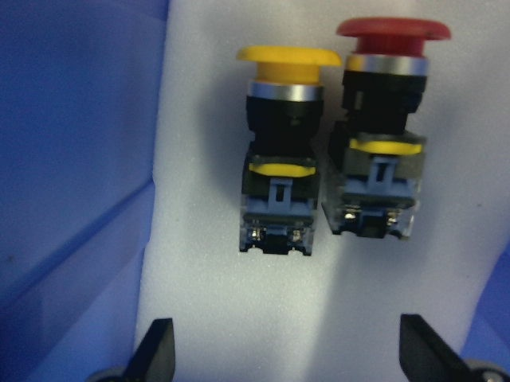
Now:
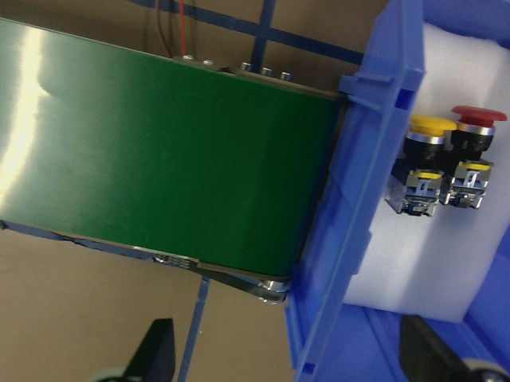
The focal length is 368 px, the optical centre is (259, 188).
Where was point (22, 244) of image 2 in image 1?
out of view
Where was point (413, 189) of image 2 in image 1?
[264, 199]
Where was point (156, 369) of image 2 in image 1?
on the gripper
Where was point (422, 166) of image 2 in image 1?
[275, 152]
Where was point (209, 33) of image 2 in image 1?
out of view
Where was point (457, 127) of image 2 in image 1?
[346, 64]
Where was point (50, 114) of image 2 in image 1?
out of view
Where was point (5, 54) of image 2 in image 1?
out of view
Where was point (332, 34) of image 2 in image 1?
out of view
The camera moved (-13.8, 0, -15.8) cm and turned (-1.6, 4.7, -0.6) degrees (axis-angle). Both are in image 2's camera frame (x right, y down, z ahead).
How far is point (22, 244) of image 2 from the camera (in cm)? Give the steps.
In image 1: out of view, so can't triangulate
Depth ≈ 37.5 cm
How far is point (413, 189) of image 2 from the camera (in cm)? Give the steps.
In image 1: (264, 199)
Lens distortion: small
Without the rotation = (264, 199) rotated by (1.6, -4.7, 0.6) degrees = (234, 189)
Disparity in x = 234 - 413 = -179 px
Pixels from centre = 234 - 259 = -25 px
Depth = (focal length · move right - pixels from centre · move ahead) / disparity = (368 · (-13.8) - (-25) · (-15.8)) / (-179) = (-5078.4 - 395) / (-179) = -5473.4 / (-179) = 30.6 cm
